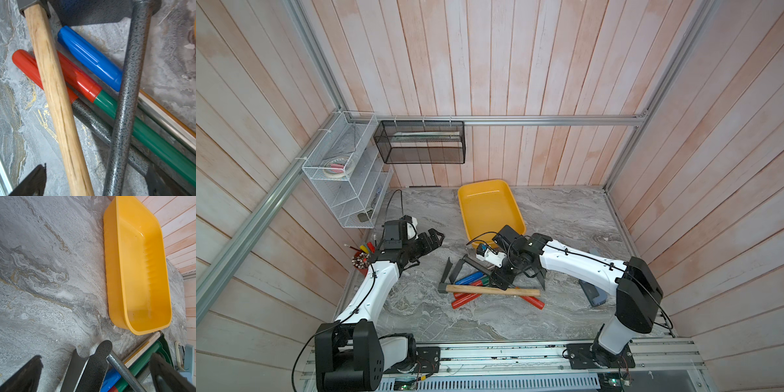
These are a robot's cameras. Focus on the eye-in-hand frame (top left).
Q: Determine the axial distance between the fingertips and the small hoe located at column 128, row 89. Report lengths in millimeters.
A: Roughly 68 mm ahead of the tips.
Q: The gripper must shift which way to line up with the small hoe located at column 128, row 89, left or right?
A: Right, I think.
